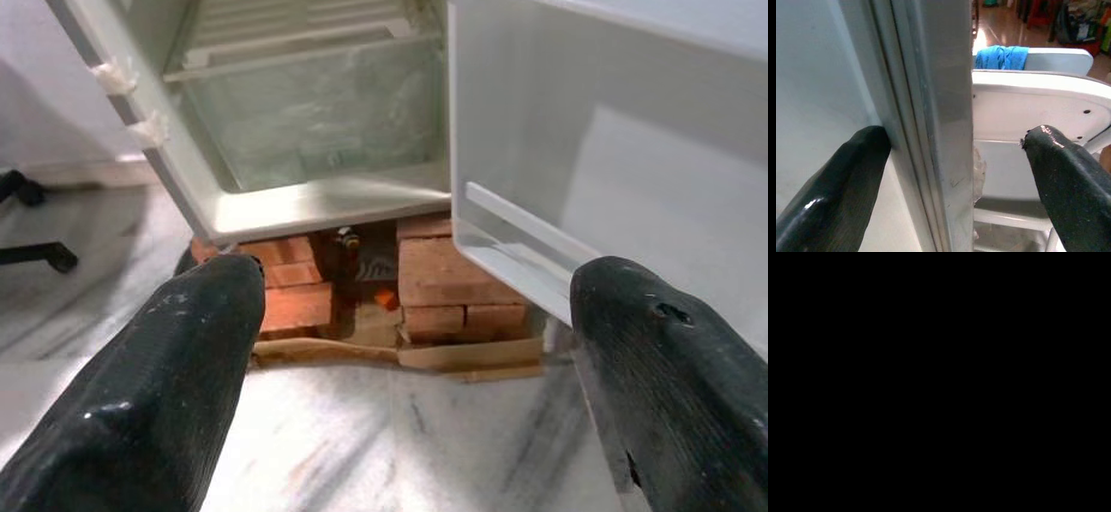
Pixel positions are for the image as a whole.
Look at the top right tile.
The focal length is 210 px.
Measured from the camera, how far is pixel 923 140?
8.8cm

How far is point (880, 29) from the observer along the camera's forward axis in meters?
0.063

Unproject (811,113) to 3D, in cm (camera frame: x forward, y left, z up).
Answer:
(9.3, 5.9, 0.5)

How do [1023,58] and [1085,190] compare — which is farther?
[1023,58]

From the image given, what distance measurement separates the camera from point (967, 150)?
0.343 ft

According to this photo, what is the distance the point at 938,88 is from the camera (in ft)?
0.245

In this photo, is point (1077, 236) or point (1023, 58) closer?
point (1077, 236)

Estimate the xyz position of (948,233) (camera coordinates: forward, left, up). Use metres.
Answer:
(0.143, -0.003, -0.074)

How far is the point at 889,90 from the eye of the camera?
7.5cm

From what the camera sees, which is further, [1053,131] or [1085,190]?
[1053,131]

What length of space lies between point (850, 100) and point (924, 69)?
0.041 meters

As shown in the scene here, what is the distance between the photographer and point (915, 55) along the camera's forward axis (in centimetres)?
6.7

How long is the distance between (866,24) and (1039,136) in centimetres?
7.7

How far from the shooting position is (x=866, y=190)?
0.246 ft

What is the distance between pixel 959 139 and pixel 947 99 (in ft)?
0.079

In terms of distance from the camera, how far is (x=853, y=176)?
0.212ft

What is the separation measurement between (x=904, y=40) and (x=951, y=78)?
0.067ft

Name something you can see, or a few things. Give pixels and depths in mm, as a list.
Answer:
- blue cloth (1001, 55): 545 mm
